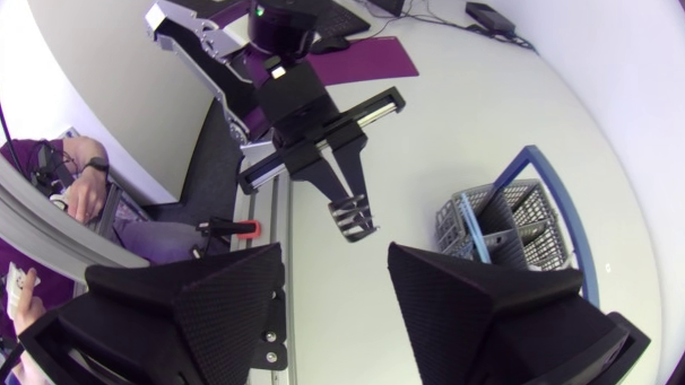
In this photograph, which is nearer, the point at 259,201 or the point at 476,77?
the point at 259,201

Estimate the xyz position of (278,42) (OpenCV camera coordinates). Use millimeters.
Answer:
(-53, -124, 182)

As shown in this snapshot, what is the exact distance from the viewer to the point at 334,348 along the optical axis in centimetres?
32.0

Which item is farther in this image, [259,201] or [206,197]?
[206,197]

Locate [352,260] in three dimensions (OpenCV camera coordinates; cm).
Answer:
(1.5, 10.5, 38.6)

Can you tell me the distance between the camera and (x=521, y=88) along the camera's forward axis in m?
0.555

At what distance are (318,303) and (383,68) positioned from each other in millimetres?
589

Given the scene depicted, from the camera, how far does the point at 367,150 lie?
0.491m

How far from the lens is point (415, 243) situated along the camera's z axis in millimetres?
388

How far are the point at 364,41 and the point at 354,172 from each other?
27.75 inches

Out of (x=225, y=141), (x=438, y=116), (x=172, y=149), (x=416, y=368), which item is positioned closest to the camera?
(x=416, y=368)

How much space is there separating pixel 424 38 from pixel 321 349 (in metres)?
0.891

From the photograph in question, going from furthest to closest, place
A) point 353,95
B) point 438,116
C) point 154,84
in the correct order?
1. point 154,84
2. point 353,95
3. point 438,116

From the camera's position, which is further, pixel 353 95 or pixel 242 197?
pixel 353 95

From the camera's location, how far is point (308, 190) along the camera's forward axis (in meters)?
0.459

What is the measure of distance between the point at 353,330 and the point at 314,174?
0.251 meters

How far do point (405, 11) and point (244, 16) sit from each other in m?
0.960

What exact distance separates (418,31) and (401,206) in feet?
2.294

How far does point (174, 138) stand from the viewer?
1306mm

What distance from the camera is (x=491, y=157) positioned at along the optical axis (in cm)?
45.2

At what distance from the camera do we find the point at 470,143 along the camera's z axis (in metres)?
0.474

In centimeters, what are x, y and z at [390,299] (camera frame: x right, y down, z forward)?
(7.0, 15.7, 34.8)

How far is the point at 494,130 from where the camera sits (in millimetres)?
487
